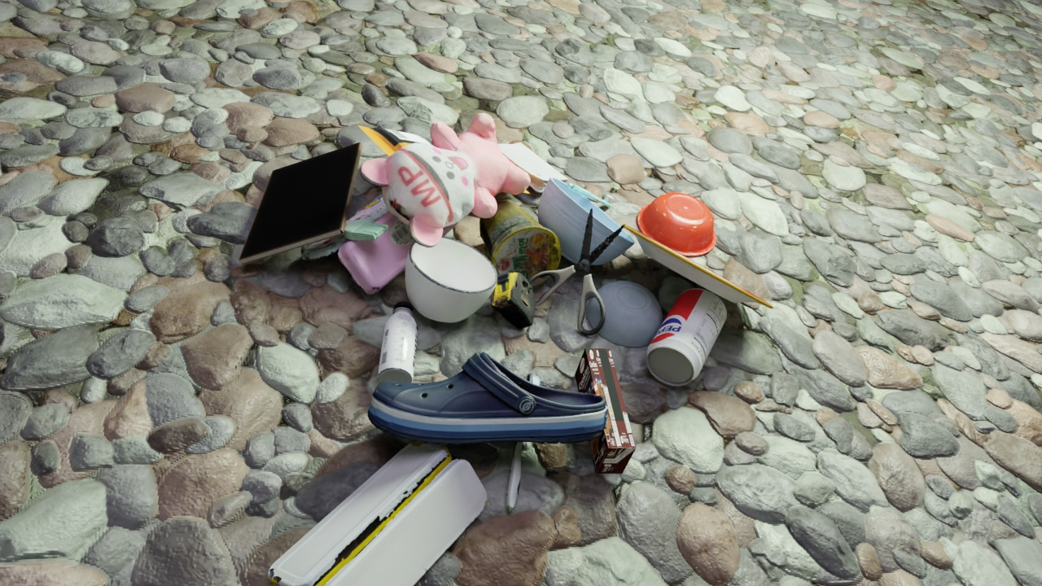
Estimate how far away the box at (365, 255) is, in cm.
101.5
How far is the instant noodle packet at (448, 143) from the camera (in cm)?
111.3
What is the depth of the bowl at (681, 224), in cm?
117.0
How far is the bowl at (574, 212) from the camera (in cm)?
105.5
